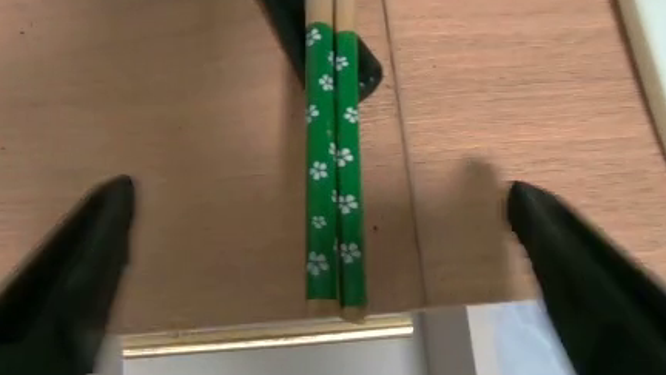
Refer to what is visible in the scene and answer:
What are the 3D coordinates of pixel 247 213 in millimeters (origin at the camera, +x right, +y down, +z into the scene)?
(-28, 9, 162)

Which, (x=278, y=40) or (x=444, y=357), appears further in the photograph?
(x=444, y=357)

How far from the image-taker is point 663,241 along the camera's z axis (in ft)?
0.58

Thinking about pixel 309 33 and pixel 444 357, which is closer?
pixel 309 33

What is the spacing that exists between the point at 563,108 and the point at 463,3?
0.05 meters

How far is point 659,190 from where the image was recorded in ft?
0.59

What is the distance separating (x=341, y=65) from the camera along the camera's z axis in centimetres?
15.1

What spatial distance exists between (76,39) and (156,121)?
0.04 metres

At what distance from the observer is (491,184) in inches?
6.89

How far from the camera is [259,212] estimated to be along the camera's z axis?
0.533ft

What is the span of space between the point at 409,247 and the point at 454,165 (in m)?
0.03

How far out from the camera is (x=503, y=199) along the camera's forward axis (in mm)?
173

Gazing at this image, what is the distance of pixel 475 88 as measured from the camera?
186 mm

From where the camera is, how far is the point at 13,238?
150mm

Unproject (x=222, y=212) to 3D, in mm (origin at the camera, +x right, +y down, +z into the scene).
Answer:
(-36, 8, 161)

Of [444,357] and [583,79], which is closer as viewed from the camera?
[583,79]

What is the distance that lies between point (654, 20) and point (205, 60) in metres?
0.16

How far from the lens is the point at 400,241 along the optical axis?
0.17 meters

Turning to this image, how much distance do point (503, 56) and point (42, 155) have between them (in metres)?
0.17

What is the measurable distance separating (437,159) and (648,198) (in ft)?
0.24

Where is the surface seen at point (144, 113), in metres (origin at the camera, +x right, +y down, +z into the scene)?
(-0.065, -0.026, 0.169)
